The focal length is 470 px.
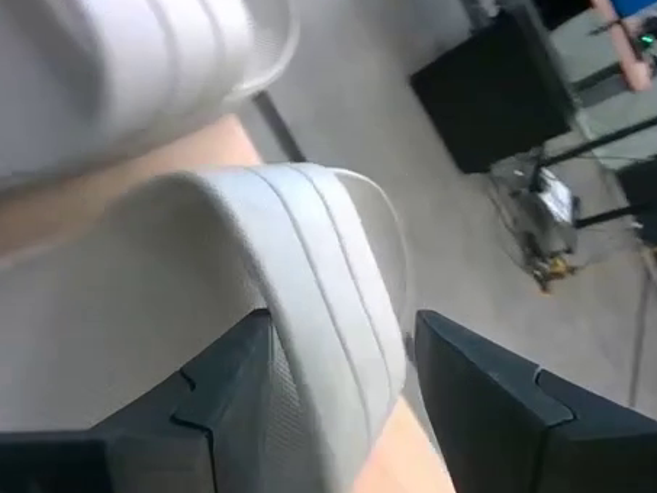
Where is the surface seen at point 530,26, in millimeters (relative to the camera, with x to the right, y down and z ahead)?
(876, -957, 2079)

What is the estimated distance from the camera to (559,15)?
8.033 feet

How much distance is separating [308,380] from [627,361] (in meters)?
4.313

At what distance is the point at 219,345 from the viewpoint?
85mm

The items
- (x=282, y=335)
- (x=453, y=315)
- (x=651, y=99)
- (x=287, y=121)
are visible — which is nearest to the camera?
(x=282, y=335)

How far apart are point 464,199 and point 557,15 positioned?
104.4 centimetres

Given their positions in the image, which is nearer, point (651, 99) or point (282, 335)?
point (282, 335)

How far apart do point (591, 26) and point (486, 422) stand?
2908 millimetres

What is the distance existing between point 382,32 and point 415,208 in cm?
92.3

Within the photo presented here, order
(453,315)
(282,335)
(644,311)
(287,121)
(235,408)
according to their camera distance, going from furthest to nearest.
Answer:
(644,311), (453,315), (287,121), (282,335), (235,408)

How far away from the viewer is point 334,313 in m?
0.119

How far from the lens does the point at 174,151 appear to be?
0.598 feet

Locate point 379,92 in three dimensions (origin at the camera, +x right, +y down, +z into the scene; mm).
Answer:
(233, -716, 2201)

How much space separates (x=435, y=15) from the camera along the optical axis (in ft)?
9.310

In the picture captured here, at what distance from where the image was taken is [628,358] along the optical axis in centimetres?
370.7

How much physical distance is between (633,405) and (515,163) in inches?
83.69

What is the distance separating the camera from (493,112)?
7.487 ft

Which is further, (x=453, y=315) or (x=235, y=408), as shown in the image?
(x=453, y=315)

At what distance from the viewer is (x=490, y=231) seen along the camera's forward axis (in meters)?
2.630

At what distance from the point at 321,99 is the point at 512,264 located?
153.6 cm

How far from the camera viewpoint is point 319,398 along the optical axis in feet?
0.353

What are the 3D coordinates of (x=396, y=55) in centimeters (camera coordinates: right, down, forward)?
(34.2, -96.2, 239.6)
